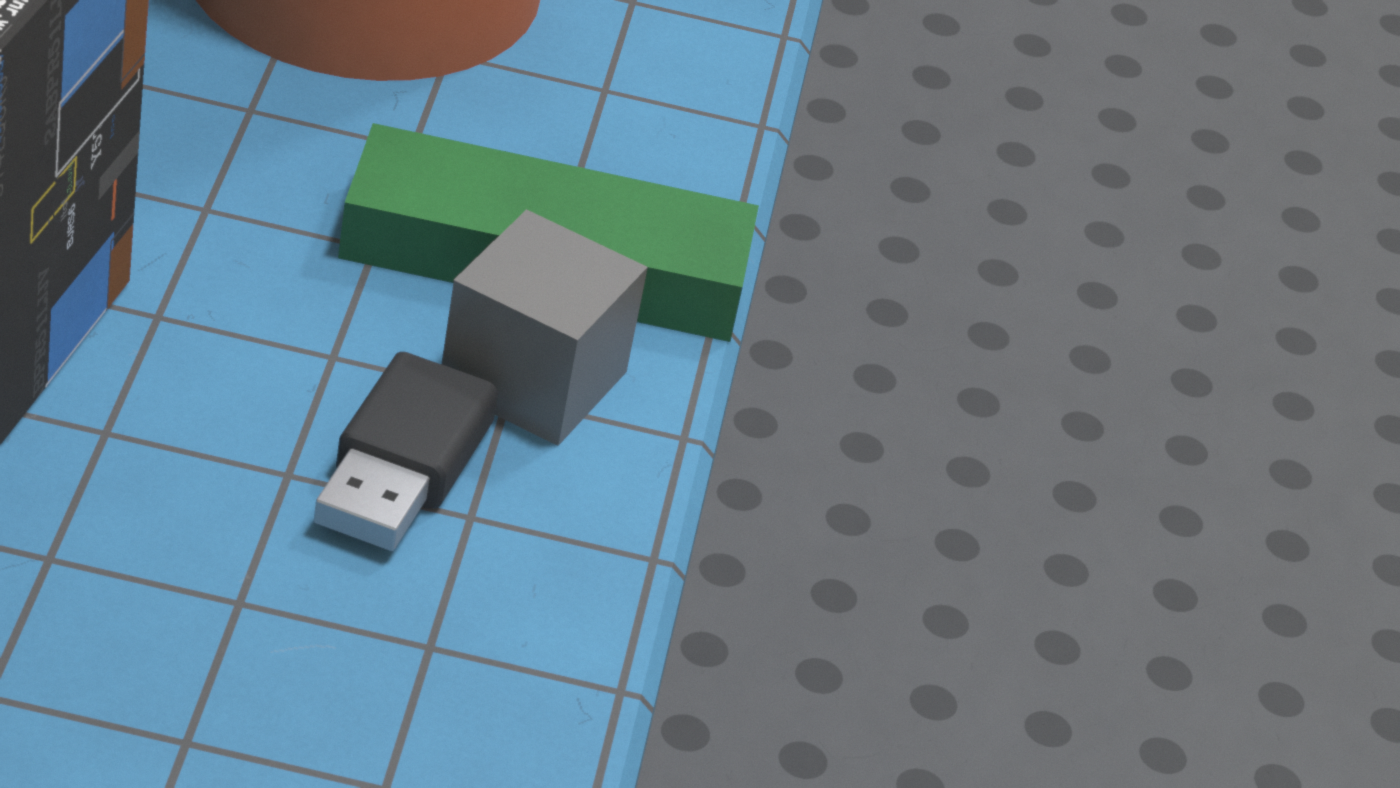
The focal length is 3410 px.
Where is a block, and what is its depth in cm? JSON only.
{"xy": [545, 323], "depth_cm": 47.8}
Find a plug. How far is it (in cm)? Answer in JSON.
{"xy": [404, 448], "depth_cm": 47.2}
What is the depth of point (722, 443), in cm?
175.2
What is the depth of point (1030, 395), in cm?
182.0
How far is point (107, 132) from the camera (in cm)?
46.9
